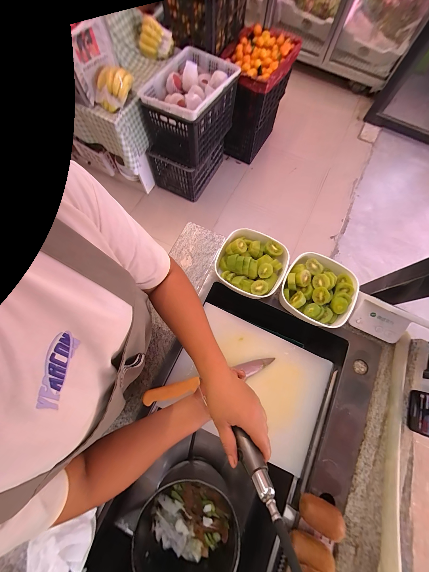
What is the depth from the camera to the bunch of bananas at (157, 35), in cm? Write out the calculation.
Edges: (151, 16), (151, 58)
True size across the line of sight ≈ 23.6 cm
Apparent size = 58 - 16 = 42 px
Focal length ≈ 210 px
Depth = focal length × true size / apparent size = 210 × 23.6 / 42 = 118.0 cm
